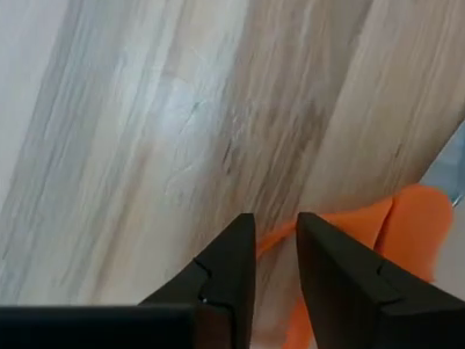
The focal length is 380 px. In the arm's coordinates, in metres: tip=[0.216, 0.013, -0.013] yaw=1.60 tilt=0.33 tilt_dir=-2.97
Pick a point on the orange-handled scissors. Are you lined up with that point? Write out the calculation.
Orange-handled scissors: at (412, 215)
Where the gripper would land: (280, 228)
Gap right in the image ≈ 0.039 m
Gap up in the image ≈ 0.005 m
Image right, in the arm's axes = (cos(yaw), sin(yaw)) = (cos(1.60), sin(1.60)) = (-0.029, 1.000)
Image up, in the arm's axes = (-sin(yaw), cos(yaw)) = (-1.000, -0.029)
Move = gap right × image right + gap up × image up = 0.039 × (-0.029, 1.000) + 0.005 × (-1.000, -0.029) = (-0.006, 0.039) m
Goal = tip + move = (0.216, 0.013) + (-0.006, 0.039) = (0.210, 0.052) m
Distance to move = √((-0.006)² + 0.039²) = 0.039 m
Lined up (within 0.02 m)? 0.039 ≥ 0.02, so no
